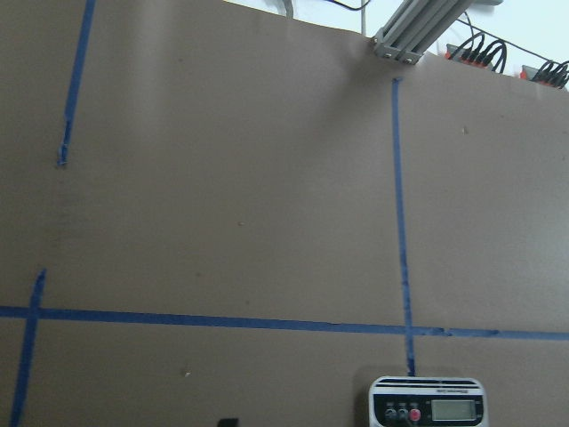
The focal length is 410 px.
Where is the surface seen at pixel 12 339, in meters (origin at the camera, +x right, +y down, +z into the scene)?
(-0.237, 0.107, 0.357)

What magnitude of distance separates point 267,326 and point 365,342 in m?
0.099

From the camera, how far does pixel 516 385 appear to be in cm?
44.6

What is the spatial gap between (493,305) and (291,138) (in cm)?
29.3

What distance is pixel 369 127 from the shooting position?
46.0 cm

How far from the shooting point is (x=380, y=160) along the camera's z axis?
1.483 ft

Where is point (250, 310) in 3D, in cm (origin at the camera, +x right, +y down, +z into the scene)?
(-3.3, 9.0, 39.0)

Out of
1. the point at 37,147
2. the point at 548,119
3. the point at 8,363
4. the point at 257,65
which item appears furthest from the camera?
the point at 548,119

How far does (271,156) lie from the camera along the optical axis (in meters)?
0.429

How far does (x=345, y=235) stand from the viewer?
42.3 centimetres

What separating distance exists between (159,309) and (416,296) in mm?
262

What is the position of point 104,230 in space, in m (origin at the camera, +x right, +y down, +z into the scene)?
(-0.169, 0.014, 0.388)

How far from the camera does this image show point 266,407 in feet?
1.222

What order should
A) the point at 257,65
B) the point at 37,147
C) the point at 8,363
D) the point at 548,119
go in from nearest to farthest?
1. the point at 8,363
2. the point at 37,147
3. the point at 257,65
4. the point at 548,119

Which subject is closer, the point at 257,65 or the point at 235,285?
the point at 235,285

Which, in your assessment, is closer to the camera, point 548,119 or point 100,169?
point 100,169

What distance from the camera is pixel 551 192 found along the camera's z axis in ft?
1.740

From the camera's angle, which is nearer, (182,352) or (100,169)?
(182,352)

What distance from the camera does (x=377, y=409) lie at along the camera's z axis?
1.303 ft

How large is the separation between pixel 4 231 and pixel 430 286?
42.4 cm

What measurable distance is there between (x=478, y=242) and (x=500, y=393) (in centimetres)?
16.4

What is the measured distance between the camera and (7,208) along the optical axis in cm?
38.0

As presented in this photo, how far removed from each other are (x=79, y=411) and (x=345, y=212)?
0.994ft
